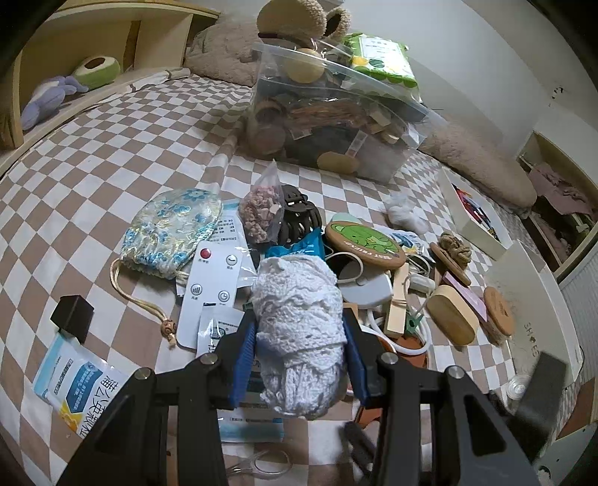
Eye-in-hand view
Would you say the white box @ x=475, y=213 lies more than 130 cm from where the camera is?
no
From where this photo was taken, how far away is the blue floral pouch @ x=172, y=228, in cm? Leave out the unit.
16.9
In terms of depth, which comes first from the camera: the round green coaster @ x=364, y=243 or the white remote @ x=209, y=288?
white remote
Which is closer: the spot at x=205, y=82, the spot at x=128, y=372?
spot at x=128, y=372
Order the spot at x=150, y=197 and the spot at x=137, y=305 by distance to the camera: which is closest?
spot at x=137, y=305
